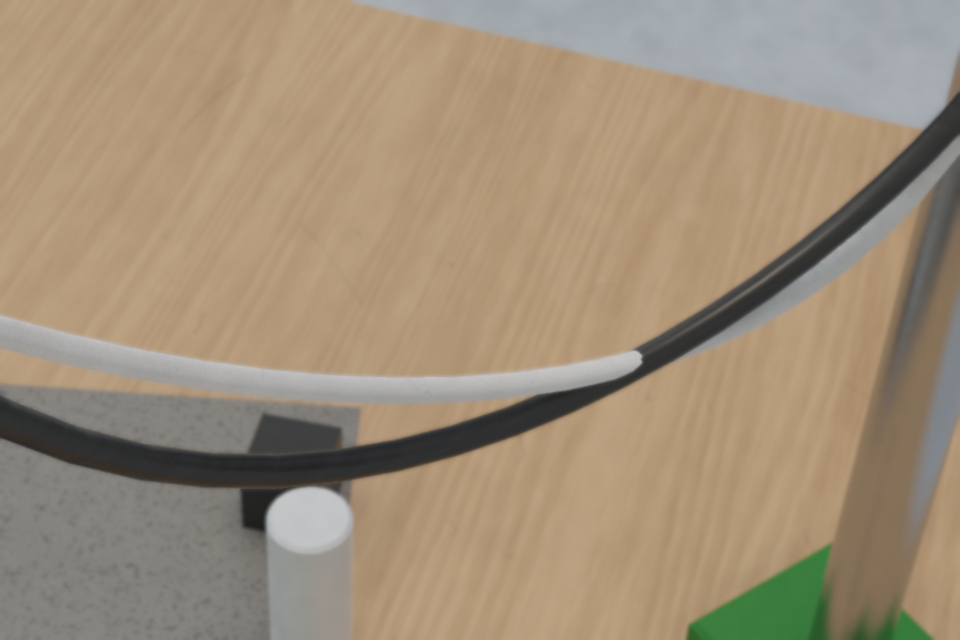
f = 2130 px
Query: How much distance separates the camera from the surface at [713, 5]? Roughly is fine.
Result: 209 cm.
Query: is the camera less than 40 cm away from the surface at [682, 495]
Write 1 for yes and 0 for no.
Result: 0
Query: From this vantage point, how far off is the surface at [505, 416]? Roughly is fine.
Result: 49 cm.
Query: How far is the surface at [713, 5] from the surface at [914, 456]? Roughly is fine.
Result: 152 cm.
